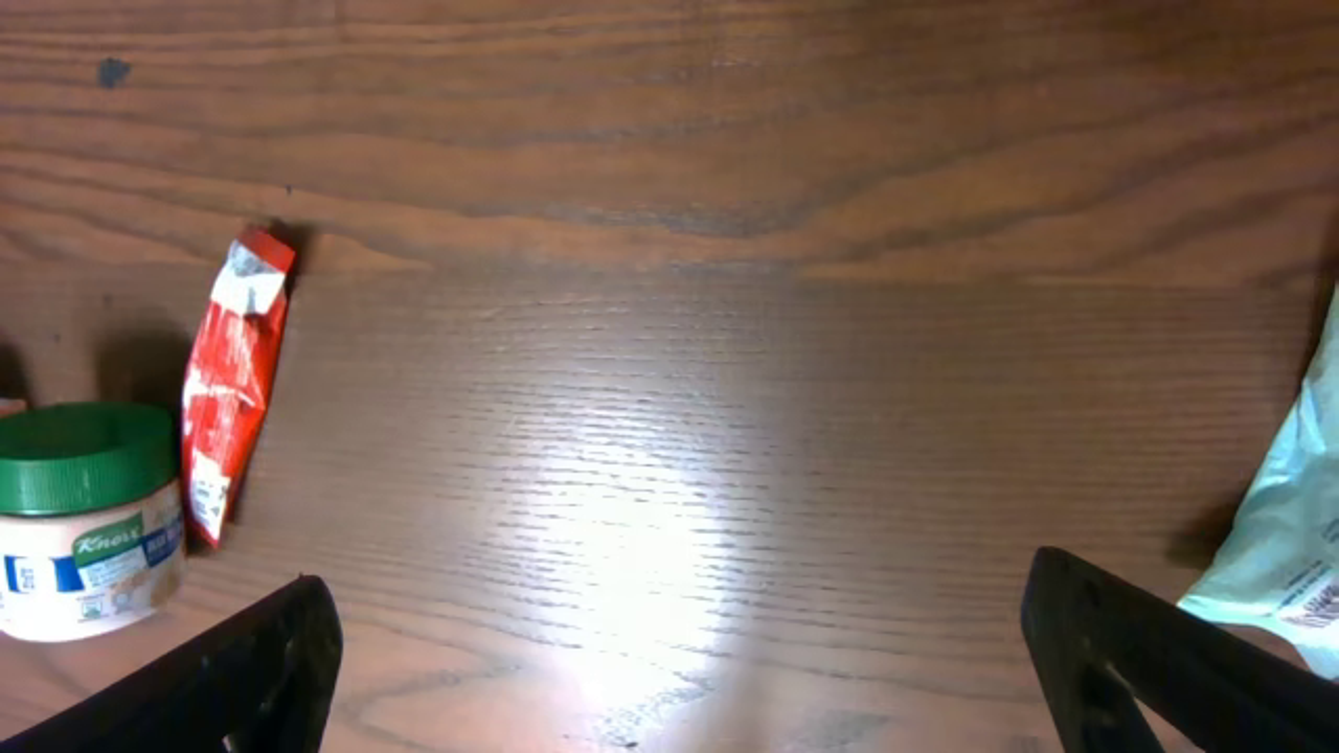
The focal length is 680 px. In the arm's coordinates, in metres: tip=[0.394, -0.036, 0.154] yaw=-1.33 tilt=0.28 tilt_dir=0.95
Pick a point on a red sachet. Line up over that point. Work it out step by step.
Red sachet: pixel (235, 356)
Going straight down, the gripper lands at: (747, 371)
Gap right in the image ≈ -0.209 m
Gap up in the image ≈ 0.000 m
Image right, in the arm's axes = (cos(yaw), sin(yaw)) = (cos(-1.33), sin(-1.33)) = (0.238, -0.971)
Image up, in the arm's axes = (-sin(yaw), cos(yaw)) = (0.971, 0.238)
Move = gap right × image right + gap up × image up = -0.209 × (0.238, -0.971) + 0.000 × (0.971, 0.238) = (-0.050, 0.203) m
New position = tip + move = (0.394, -0.036) + (-0.050, 0.203) = (0.344, 0.167) m
Length of the move = √((-0.050)² + 0.203²) = 0.209 m
Lined up before moving (within 0.02 m)? 0.209 ≥ 0.02, so no
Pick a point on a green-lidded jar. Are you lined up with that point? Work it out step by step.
Green-lidded jar: pixel (91, 500)
Going straight down, the gripper lands at: (747, 371)
Gap right in the image ≈ -0.251 m
Gap up in the image ≈ -0.053 m
Image right, in the arm's axes = (cos(yaw), sin(yaw)) = (cos(-1.33), sin(-1.33)) = (0.238, -0.971)
Image up, in the arm's axes = (-sin(yaw), cos(yaw)) = (0.971, 0.238)
Move = gap right × image right + gap up × image up = -0.251 × (0.238, -0.971) + (-0.053) × (0.971, 0.238) = (-0.111, 0.231) m
New position = tip + move = (0.394, -0.036) + (-0.111, 0.231) = (0.283, 0.195) m
Length of the move = √((-0.111)² + 0.231²) = 0.256 m
Lined up (within 0.02 m)? 0.256 ≥ 0.02, so no
